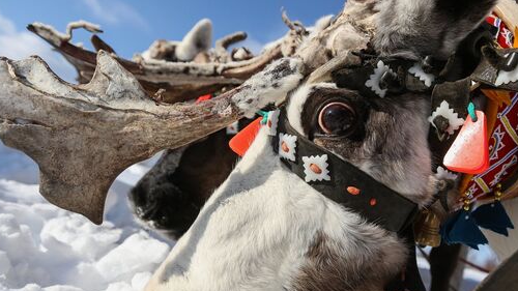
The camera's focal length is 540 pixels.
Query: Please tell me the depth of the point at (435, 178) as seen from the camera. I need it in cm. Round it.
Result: roughly 49 centimeters
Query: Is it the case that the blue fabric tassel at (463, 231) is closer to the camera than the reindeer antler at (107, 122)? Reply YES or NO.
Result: NO
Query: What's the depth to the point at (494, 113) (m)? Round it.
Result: roughly 0.48 meters
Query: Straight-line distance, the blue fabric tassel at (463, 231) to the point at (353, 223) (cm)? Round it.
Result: roughly 16 centimeters
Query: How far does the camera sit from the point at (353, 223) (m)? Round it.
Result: roughly 0.48 meters
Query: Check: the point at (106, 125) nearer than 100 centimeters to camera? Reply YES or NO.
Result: YES
